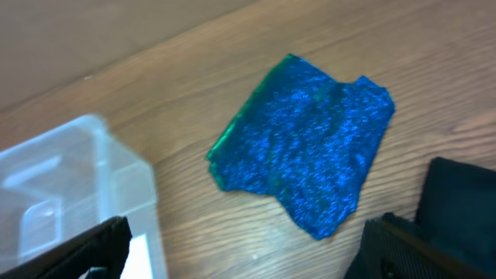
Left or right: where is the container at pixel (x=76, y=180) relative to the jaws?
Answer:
left
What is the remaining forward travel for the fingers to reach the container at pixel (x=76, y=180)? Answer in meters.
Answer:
0.257 meters
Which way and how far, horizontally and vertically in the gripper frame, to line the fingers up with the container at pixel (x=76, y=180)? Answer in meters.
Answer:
left by 0.270 meters, down by 0.154 meters
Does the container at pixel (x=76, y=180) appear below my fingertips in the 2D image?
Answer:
no
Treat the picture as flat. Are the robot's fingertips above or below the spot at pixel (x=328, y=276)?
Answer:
above
